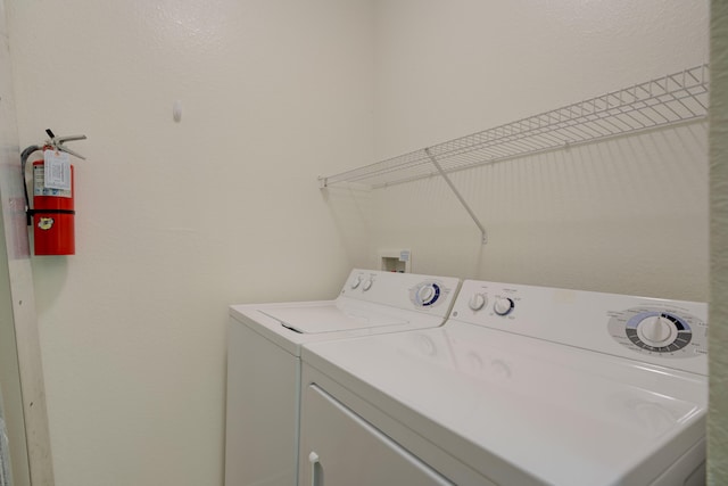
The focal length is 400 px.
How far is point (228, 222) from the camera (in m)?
1.482
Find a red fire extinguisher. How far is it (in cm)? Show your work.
Location: (52, 197)
Edge pixels: (49, 130), (52, 254)
Span in pixels = sqrt((52 - 49)^2 + (254 - 130)^2) = 124 px
Real span ≈ 34.1 cm
Distance from the camera = focal length * real span / span in pixels = 400 * 34.1 / 124 = 110.0 cm
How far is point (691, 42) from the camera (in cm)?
91.8
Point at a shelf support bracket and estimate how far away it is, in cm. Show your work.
Location: (457, 195)
Edge pixels: (425, 148), (487, 241)
Span in pixels = sqrt((487 - 425)^2 + (241 - 148)^2) = 112 px
Real span ≈ 37.0 cm
Distance from the camera = focal length * real span / span in pixels = 400 * 37.0 / 112 = 132.1 cm
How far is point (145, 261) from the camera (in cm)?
133.2
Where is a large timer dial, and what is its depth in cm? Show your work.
Location: (654, 331)
Edge pixels: (609, 324), (698, 339)
Span in pixels = sqrt((698 - 609)^2 + (339 - 324)^2) = 90 px
Real span ≈ 19.0 cm
Distance from the camera = focal length * real span / span in pixels = 400 * 19.0 / 90 = 84.4 cm
